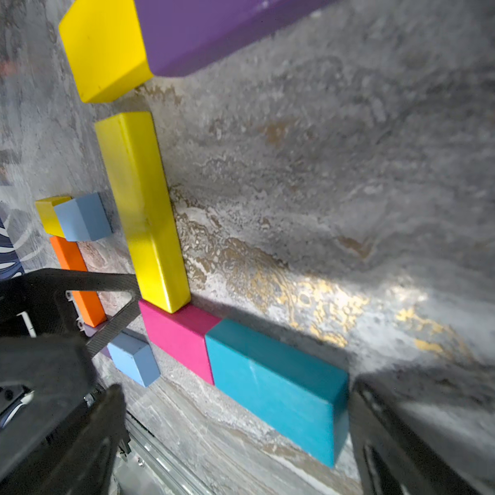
Prompt: From the wrist camera view, how far is the long orange block at pixel [71, 260] from the fingertips in inches? Tell me briefly.
Response: roughly 9.1 inches

Prompt: Where does the teal block at pixel [280, 382] sit laterally compared with the fingertips in inches? Tell me briefly.
Response: For the teal block at pixel [280, 382]: 0.6 inches right.

Prompt: you need to point at the purple block at pixel [192, 31] - up or down in your camera picture? Answer in a sentence.
Response: It's up.

Prompt: By how much should the gripper move forward to bring its tips level with the magenta block at pixel [175, 332] in inches? Tell me briefly.
Response: The magenta block at pixel [175, 332]: 1.8 inches.

